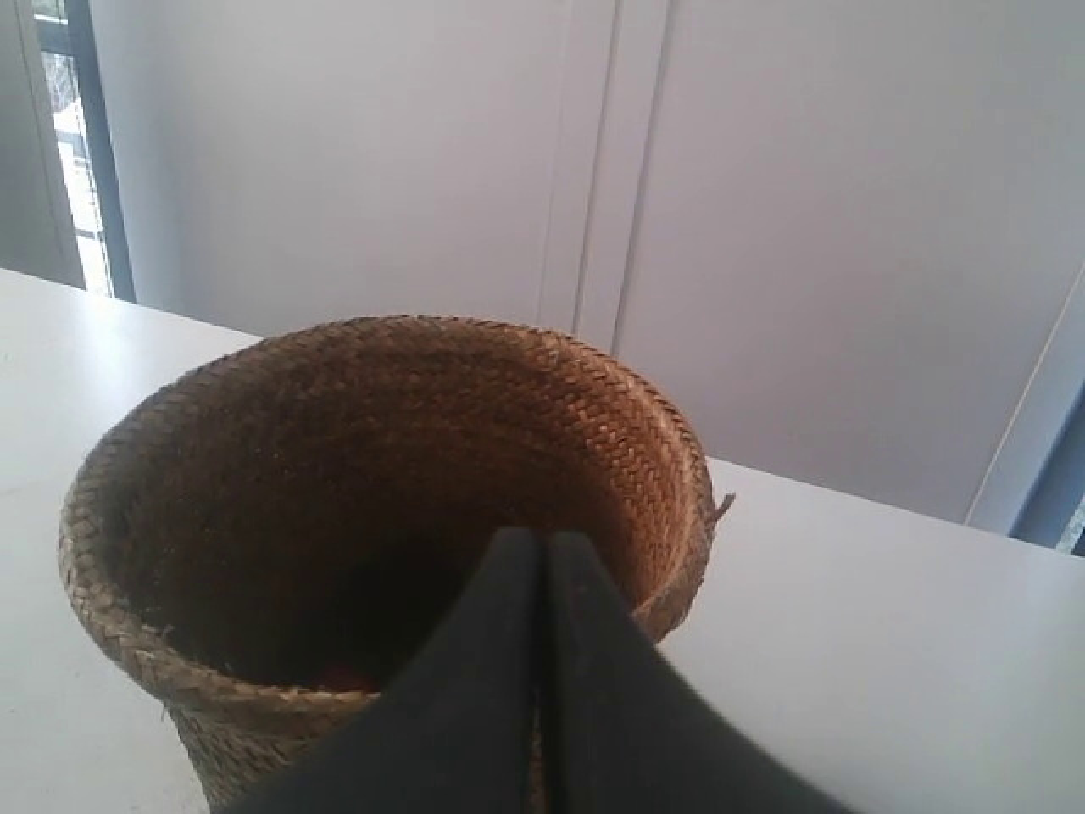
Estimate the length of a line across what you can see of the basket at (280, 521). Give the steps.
Physical span ≈ 25.2 cm
Edges: (91, 632), (673, 408)
Span in pixels = √((673 − 91)² + (632 − 408)²) = 624 px
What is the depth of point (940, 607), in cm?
64.5
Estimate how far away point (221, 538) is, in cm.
41.8
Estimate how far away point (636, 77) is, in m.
1.142
